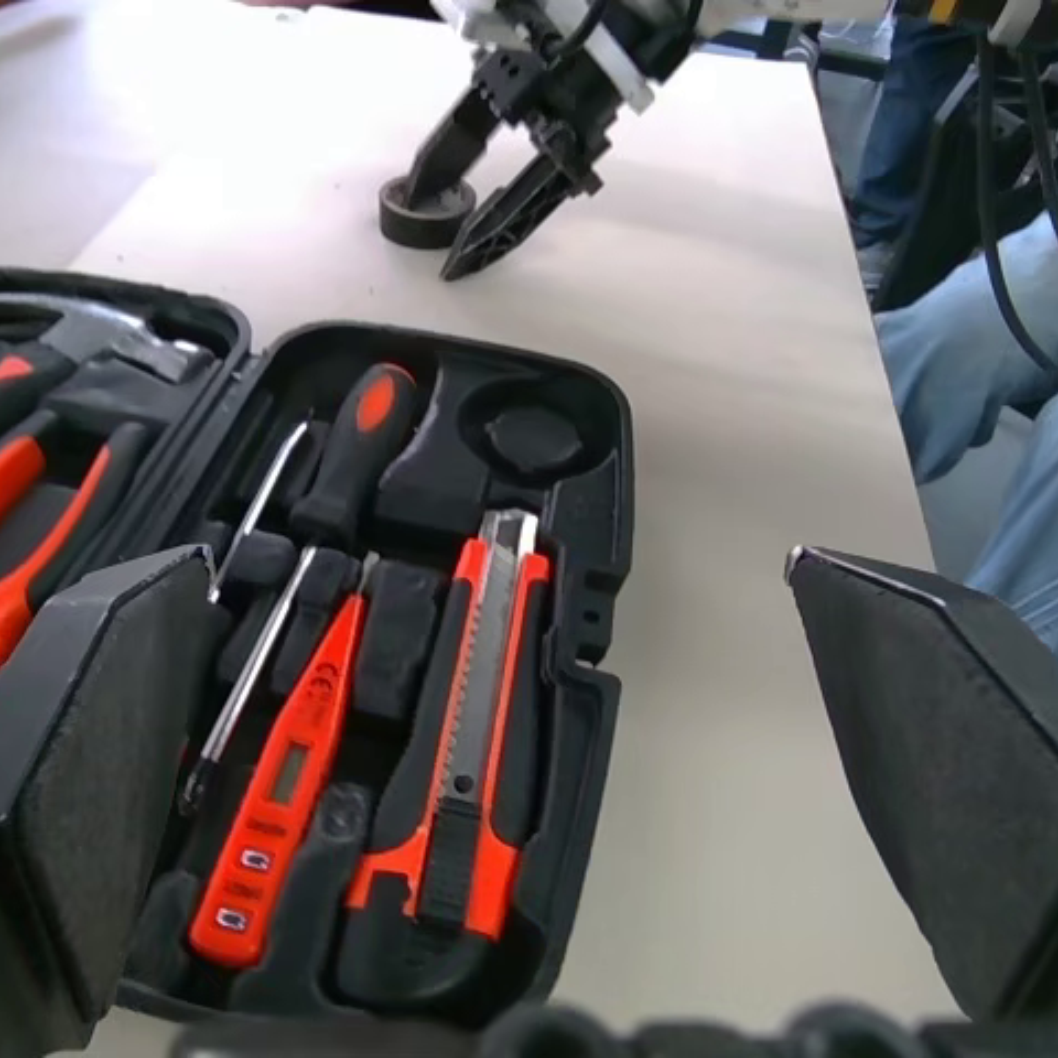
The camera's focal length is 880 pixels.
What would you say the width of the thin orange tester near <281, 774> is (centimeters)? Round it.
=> 2 centimeters
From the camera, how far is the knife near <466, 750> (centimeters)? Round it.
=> Its depth is about 23 centimeters.
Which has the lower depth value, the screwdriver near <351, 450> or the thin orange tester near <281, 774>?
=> The thin orange tester is closer.
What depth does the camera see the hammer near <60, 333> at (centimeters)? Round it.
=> Around 34 centimeters.
